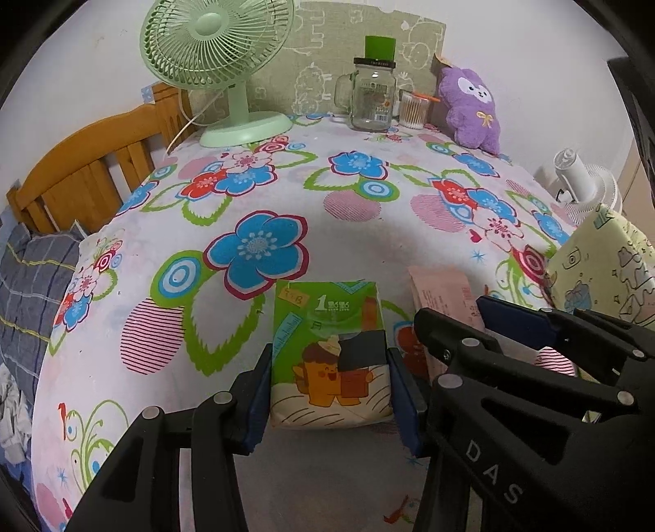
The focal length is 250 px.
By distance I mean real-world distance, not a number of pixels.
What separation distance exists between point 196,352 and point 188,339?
11 millimetres

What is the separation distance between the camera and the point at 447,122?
39.2 centimetres

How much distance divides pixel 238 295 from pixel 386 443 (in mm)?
126

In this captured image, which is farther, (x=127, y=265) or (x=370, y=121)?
(x=370, y=121)

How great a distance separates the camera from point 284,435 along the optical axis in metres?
0.108

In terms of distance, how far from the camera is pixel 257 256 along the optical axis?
0.596 ft

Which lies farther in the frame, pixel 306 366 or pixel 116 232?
pixel 116 232

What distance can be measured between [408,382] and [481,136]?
0.512m

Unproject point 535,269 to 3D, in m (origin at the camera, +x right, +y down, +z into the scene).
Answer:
(0.200, -0.016, 0.185)

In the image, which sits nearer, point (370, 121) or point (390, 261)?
point (390, 261)

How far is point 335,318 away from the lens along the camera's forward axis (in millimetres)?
114

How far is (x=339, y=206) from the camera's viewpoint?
0.223m

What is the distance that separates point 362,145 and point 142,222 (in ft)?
1.022

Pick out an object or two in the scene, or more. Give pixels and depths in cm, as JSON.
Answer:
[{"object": "green tissue pack", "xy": [330, 348], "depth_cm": 10.6}]

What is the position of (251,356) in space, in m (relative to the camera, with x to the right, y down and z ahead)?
(-0.044, 0.040, 0.134)

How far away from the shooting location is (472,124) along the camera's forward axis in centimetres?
35.7

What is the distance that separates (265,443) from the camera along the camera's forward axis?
0.104m

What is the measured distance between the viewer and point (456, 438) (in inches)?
1.80
